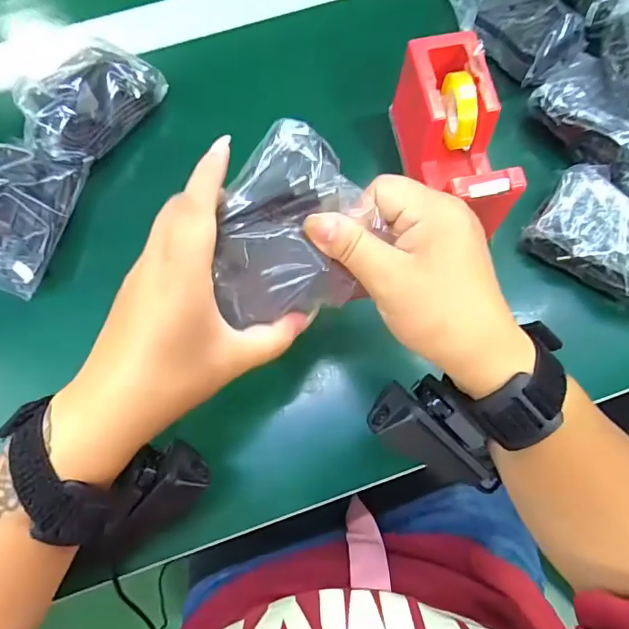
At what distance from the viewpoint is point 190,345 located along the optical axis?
0.733 feet

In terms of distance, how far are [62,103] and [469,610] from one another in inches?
19.69

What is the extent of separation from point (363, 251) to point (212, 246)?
0.070 metres

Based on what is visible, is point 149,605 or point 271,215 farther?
point 149,605

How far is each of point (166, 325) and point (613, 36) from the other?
0.401 m

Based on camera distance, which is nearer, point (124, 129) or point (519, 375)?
point (519, 375)

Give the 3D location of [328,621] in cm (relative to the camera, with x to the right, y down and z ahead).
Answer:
(0.8, 18.1, 28.7)

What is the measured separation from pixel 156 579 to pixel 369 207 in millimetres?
641

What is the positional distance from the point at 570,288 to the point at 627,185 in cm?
8.4

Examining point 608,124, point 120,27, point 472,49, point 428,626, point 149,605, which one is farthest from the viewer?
point 149,605

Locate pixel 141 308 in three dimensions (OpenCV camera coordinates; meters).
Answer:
(-0.079, -0.003, 0.222)

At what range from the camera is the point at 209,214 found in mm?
221

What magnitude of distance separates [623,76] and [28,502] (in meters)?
0.457

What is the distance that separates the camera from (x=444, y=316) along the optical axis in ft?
0.712

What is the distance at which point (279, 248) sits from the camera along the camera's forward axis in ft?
0.781

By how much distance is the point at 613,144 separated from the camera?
1.185ft

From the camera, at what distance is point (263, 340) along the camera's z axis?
0.252m

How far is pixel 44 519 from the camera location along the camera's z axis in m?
0.218

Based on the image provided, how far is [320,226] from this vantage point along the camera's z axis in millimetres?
228

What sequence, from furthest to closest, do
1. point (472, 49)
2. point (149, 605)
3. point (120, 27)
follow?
point (149, 605), point (120, 27), point (472, 49)

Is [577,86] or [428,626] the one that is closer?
[428,626]

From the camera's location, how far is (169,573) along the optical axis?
668 mm

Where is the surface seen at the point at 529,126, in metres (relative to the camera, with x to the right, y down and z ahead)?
(0.182, -0.160, 0.413)
